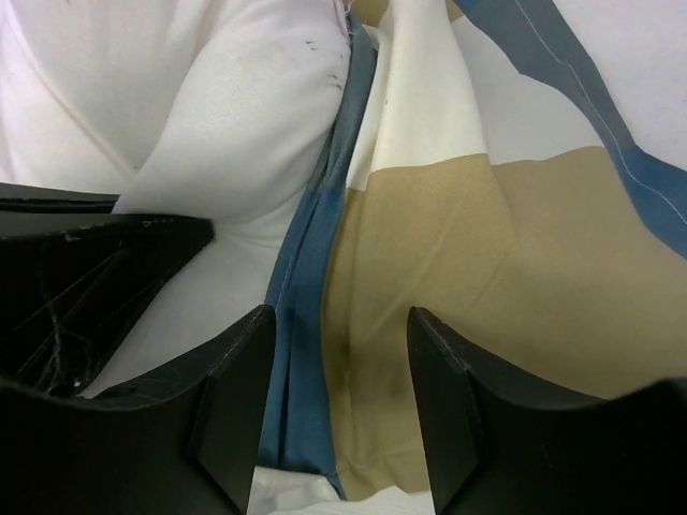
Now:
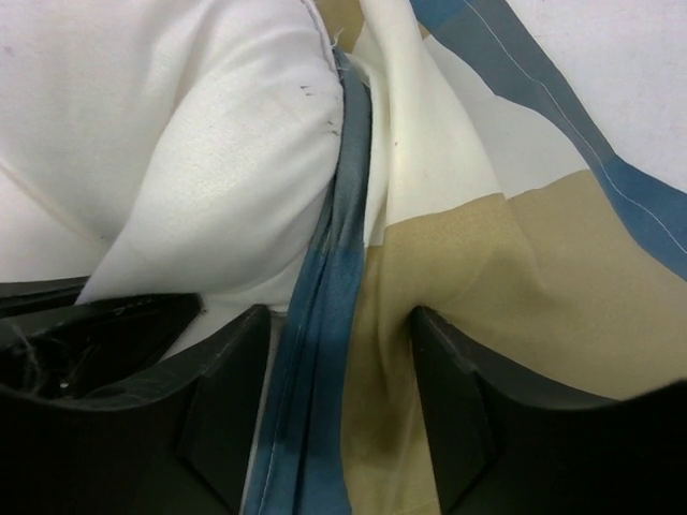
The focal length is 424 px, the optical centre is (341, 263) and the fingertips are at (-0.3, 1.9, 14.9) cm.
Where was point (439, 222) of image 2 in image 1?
[416, 175]
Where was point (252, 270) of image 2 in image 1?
[256, 203]
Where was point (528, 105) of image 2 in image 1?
[552, 85]
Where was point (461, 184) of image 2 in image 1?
[444, 143]
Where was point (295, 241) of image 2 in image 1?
[293, 180]
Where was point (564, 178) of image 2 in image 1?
[567, 153]
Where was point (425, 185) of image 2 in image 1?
[408, 140]
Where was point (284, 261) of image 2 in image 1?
[284, 197]
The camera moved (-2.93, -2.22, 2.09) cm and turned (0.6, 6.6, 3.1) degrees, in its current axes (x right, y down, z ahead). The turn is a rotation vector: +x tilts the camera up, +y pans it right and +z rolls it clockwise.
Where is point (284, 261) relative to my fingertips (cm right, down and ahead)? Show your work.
In image 1: (284, 197)
Lens distortion: small
Without the rotation = (284, 197) rotated by (-0.6, -6.6, -3.1) degrees = (230, 205)
Parallax in y = 205 - 261 = -56 px
Pixels from centre = 205 - 263 = -58 px
Depth = (focal length * move down - pixels from centre * move ahead) / parallax = (424 * (-2.22) - (-58) * 2.09) / (-56) = (-941.28 - (-121.22)) / (-56) = -820.06 / (-56) = 14.6 cm
Right of the camera = (x - centre x) * depth / focal length = (284 - 341) * 14.6 / 424 = -2.0 cm
Down from the camera = (y - centre y) * depth / focal length = (261 - 263) * 14.6 / 424 = -0.1 cm
Offset = (right, down, depth) - fingertips = (-2.0, -0.1, 14.6) - (-0.3, 1.9, 14.9) = (-1.7, -2.0, -0.3) cm
Is that point where the fingertips would close? maybe
